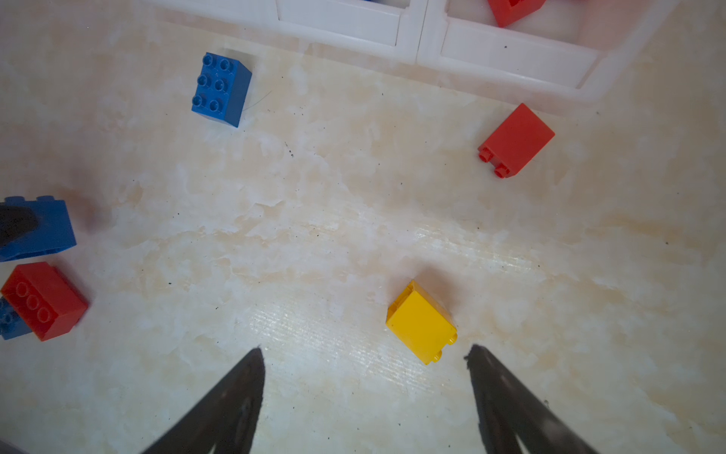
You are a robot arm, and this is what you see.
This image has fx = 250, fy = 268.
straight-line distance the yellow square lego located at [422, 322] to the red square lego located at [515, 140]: 5.4 in.
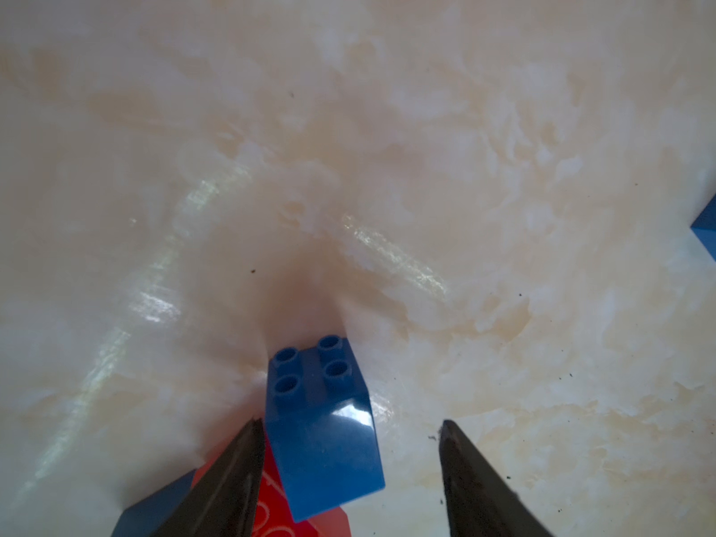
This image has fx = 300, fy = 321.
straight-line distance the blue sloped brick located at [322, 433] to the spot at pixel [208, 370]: 2.0 in.
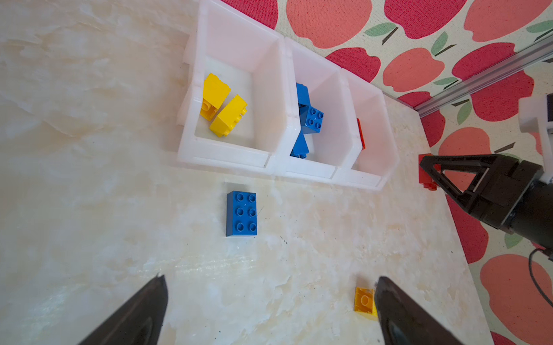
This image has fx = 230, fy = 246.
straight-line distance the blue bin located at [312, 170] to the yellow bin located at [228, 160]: 5.1 in.
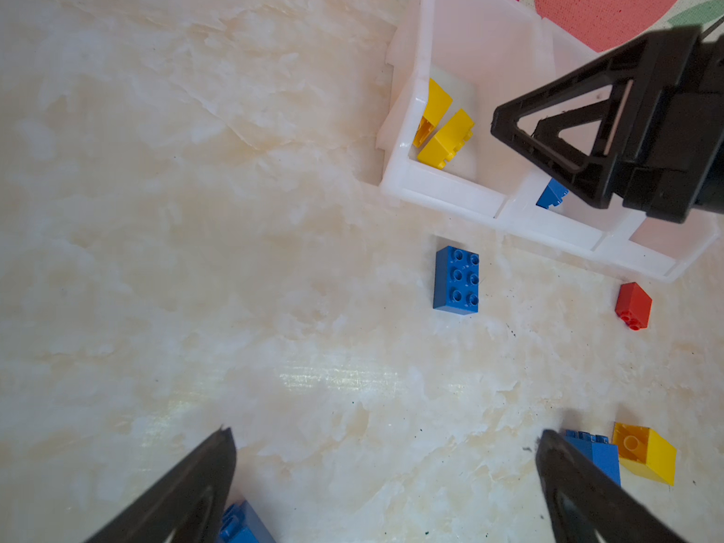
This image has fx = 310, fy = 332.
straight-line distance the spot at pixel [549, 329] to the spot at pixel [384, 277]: 7.1 in.
